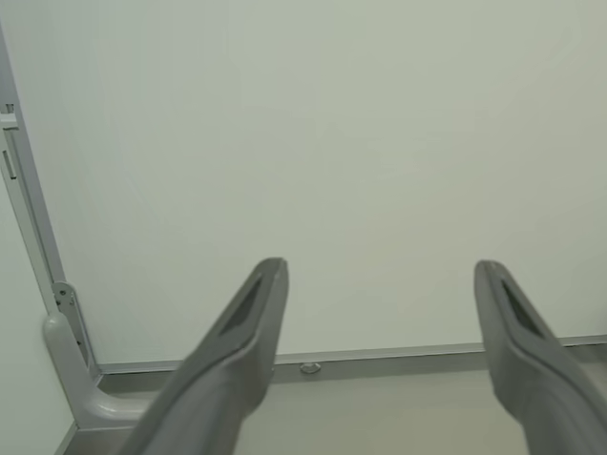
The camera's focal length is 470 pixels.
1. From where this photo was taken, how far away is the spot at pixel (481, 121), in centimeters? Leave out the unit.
63.4
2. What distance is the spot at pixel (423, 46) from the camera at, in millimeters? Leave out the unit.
599
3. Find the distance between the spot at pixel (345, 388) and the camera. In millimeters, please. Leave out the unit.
802
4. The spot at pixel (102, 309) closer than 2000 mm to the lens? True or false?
True
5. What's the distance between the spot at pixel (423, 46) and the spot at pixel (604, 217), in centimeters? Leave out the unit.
40.0
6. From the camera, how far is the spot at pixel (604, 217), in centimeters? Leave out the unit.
68.8
